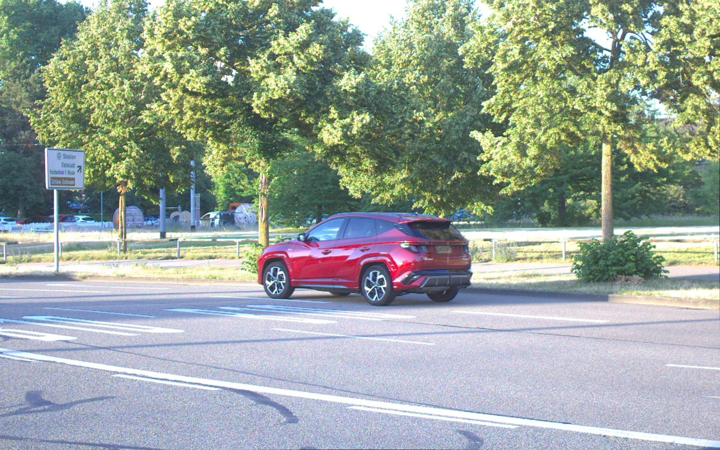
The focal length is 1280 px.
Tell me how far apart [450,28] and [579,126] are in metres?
11.7

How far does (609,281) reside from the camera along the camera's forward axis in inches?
1051

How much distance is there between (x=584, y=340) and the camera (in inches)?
644

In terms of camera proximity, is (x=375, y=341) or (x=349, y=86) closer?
(x=375, y=341)

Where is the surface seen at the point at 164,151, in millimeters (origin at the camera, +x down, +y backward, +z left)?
(-2414, -45323, 6829)

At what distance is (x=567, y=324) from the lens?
738 inches

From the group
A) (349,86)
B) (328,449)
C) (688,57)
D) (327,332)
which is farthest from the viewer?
(349,86)

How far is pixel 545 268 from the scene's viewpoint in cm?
3352

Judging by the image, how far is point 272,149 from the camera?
109ft

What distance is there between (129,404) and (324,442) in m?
2.31

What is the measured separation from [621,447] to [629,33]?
19627 mm

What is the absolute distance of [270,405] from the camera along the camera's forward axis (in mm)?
10466

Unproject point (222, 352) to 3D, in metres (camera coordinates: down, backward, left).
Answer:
(1.47, -14.46, 1.52)

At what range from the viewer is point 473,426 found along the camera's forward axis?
944cm

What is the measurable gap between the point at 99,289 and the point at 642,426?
64.6 ft

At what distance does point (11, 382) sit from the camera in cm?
1168

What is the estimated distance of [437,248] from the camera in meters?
21.9

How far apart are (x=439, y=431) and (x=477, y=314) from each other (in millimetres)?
11462

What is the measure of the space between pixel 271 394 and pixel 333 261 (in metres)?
12.6

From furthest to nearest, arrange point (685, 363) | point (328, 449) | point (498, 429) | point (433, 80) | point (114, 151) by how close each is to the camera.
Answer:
point (114, 151)
point (433, 80)
point (685, 363)
point (498, 429)
point (328, 449)

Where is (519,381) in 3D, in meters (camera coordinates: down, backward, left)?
(1.50, -11.99, -1.51)

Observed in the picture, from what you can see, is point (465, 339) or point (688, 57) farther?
point (688, 57)

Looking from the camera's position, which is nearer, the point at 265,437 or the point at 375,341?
the point at 265,437
